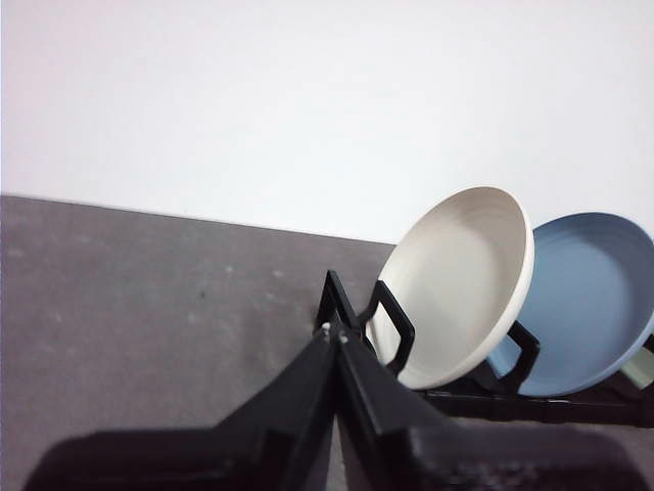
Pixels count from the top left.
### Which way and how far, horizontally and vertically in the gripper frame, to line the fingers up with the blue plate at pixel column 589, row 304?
Right by 0.241 metres, then down by 0.136 metres.

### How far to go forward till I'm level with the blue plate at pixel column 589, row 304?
Approx. 0.292 metres.

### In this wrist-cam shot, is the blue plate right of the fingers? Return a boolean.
True

